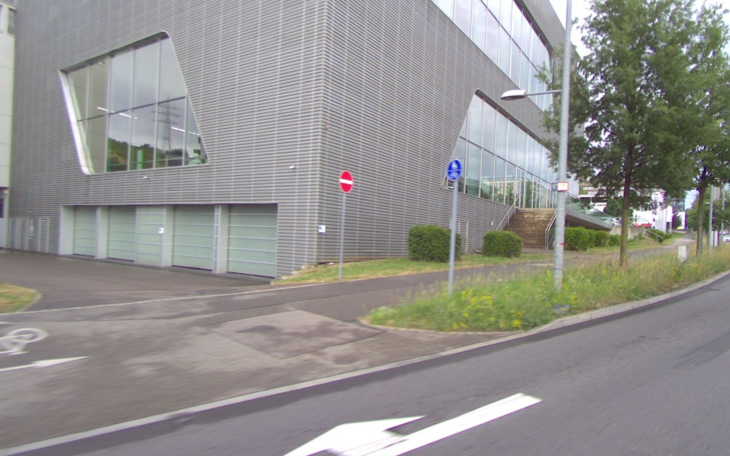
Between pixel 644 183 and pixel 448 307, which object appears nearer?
pixel 448 307

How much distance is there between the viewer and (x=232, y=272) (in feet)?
67.9

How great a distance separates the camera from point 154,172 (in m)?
23.5

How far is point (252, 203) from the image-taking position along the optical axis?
20.2 meters

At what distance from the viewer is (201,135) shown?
829 inches

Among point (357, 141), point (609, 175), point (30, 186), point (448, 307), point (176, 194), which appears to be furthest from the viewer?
point (30, 186)

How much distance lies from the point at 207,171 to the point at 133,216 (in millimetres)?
7719

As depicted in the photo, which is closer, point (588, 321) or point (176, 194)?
point (588, 321)

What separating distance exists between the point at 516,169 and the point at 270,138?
78.1 feet

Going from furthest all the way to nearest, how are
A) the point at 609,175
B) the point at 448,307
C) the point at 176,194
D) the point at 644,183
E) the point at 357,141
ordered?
the point at 176,194
the point at 357,141
the point at 609,175
the point at 644,183
the point at 448,307

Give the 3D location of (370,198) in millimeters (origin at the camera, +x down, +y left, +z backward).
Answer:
(-1212, -221, -19720)

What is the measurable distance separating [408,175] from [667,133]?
1169 centimetres

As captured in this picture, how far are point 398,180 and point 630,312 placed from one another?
13.2m

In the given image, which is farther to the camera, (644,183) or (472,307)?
(644,183)

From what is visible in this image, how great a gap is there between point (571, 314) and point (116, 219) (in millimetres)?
25668

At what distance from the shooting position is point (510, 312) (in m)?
8.17

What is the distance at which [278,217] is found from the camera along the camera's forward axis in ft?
59.3

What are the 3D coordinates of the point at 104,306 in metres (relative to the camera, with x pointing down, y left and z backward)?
(1.29, 4.45, -8.01)

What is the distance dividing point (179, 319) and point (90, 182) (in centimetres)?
2401

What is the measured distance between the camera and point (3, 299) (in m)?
8.40

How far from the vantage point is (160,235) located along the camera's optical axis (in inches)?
922

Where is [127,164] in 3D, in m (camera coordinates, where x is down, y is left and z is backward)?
(-3.26, 12.66, -25.12)

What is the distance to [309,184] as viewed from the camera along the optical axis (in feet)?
56.7
